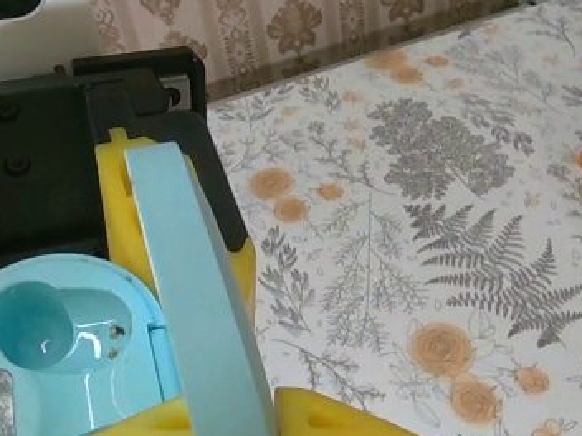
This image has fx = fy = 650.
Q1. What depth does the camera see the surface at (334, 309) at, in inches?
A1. 18.8 inches

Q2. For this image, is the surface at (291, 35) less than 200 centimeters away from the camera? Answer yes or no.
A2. yes

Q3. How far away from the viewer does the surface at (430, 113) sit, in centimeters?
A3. 62.8 centimeters

